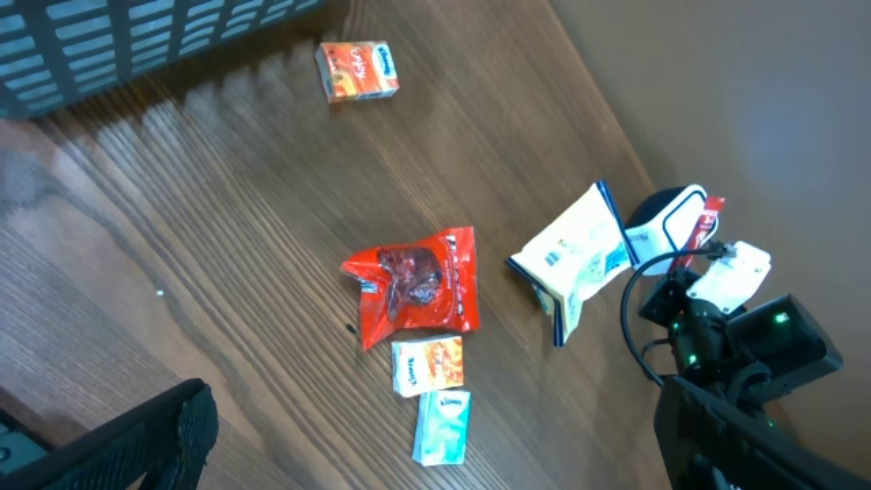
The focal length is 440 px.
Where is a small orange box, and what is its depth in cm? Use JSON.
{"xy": [355, 63], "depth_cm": 43.6}
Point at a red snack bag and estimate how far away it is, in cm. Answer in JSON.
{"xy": [418, 276], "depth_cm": 42.6}
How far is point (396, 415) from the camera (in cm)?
45.2
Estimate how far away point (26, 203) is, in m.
0.319
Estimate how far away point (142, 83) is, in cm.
36.3
